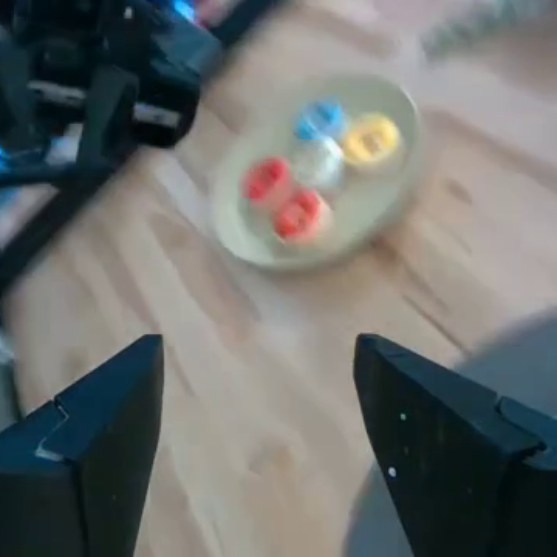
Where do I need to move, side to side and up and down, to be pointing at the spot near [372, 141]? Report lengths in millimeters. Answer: Right by 109 millimetres / up by 14 millimetres.
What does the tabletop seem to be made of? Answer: Light-coloured wood
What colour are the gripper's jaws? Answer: The gripper's jaws are black.
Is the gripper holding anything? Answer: No, there is nothing between the gripper's jaws.
